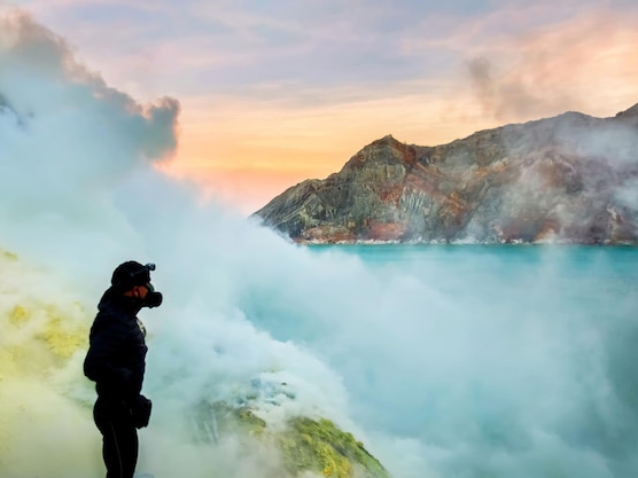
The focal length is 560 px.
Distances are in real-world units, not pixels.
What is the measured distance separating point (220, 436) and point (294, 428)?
155 centimetres

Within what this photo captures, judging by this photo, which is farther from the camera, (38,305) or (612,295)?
(612,295)

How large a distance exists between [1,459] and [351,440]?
698 cm

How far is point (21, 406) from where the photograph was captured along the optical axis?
389 inches

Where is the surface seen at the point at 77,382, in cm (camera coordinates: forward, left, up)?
(1109, 474, -281)

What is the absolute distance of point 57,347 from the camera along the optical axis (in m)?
11.8

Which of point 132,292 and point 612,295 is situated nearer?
point 132,292

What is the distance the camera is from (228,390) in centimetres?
1237

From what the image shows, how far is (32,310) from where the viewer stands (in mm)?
12246

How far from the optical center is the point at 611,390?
30.2 m

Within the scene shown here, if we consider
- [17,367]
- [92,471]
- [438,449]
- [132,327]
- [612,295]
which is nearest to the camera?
[132,327]

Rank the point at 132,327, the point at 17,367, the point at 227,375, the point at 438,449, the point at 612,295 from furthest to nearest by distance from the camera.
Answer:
the point at 612,295, the point at 438,449, the point at 227,375, the point at 17,367, the point at 132,327

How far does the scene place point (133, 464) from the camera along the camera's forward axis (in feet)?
18.8

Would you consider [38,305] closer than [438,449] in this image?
Yes

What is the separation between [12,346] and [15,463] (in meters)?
2.98

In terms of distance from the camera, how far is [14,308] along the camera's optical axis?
11936 millimetres

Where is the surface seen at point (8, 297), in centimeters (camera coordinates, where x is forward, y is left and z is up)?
(1210, 664, -125)

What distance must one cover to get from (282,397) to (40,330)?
17.5ft

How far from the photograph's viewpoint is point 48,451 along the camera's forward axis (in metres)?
9.18

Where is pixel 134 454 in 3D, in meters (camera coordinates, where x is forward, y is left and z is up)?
(5.72, 1.86, -2.18)

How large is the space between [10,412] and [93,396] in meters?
1.49

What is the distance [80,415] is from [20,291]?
153 inches

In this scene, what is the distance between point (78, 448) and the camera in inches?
366
